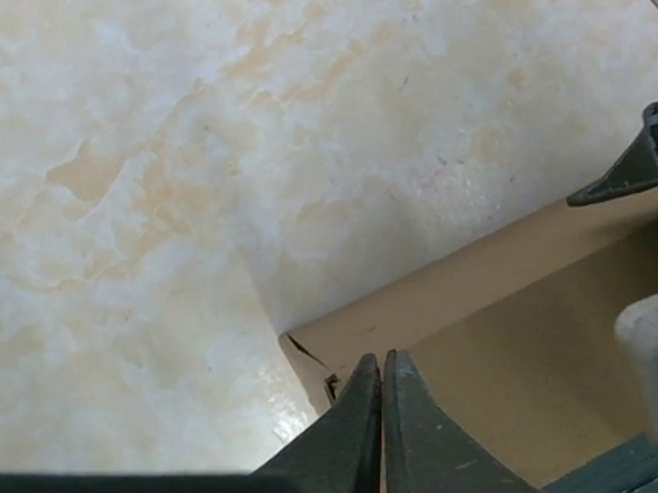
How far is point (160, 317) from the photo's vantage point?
38.7cm

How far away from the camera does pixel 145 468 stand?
386 mm

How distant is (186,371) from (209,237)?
0.251 ft

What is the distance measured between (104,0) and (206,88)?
0.234 ft

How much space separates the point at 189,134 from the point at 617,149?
270 mm

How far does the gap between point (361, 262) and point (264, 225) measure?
0.200 feet

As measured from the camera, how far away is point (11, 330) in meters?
0.376

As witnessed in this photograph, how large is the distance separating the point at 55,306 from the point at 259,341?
4.39 inches

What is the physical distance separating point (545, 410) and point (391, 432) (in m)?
0.107

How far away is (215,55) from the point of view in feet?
1.306

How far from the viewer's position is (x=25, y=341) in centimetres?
37.7

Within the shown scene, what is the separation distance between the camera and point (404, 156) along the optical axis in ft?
1.350

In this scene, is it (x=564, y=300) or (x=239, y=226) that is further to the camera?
(x=239, y=226)

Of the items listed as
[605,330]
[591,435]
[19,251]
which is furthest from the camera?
[19,251]

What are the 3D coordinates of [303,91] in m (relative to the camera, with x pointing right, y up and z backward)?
(-0.014, 0.090, -0.405)

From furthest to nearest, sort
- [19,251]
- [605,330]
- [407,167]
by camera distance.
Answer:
1. [407,167]
2. [19,251]
3. [605,330]

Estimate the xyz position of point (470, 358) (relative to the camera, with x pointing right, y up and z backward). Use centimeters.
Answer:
(4.4, -3.4, -20.4)

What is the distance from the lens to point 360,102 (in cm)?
40.9

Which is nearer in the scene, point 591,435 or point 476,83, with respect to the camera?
point 591,435

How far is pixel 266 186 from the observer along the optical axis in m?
0.399

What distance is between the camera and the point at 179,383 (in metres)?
0.388

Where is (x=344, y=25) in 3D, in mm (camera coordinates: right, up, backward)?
(10, 131, -410)

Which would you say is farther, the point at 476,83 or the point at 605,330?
the point at 476,83
